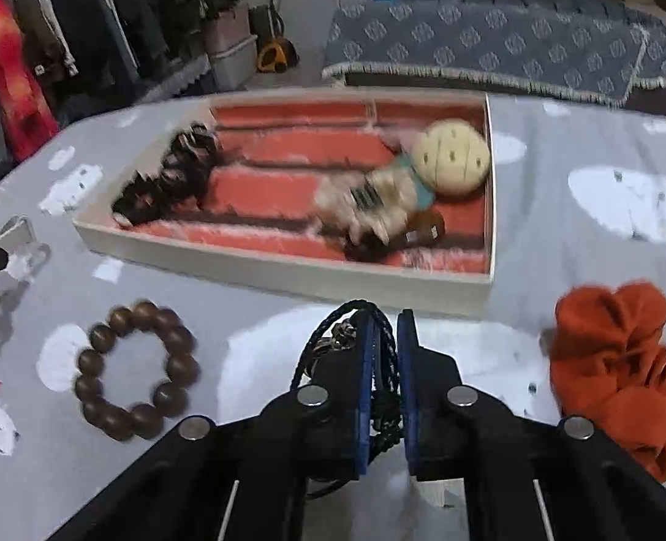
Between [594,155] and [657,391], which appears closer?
[657,391]

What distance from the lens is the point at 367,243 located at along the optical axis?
22.8cm

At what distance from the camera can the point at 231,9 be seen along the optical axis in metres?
2.20

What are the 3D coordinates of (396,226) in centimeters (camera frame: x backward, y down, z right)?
(-21.8, -2.6, 3.7)

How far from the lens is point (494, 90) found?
49.39 inches

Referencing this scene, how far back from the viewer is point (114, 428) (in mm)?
169

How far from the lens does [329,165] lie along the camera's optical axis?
0.32 m

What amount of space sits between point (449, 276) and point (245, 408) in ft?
0.40

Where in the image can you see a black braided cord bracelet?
[345,330]

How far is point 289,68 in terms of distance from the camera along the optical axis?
2.84m

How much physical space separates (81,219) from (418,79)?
1.36 meters

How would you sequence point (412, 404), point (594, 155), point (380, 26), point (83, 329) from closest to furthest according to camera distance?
point (412, 404), point (83, 329), point (594, 155), point (380, 26)

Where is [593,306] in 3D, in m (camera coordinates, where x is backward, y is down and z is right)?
(-0.137, 0.019, 0.112)

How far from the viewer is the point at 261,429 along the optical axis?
0.223ft

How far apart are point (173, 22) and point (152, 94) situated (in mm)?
443

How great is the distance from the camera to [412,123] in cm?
35.4

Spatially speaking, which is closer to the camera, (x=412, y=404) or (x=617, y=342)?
(x=412, y=404)

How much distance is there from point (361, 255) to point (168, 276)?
0.14 m
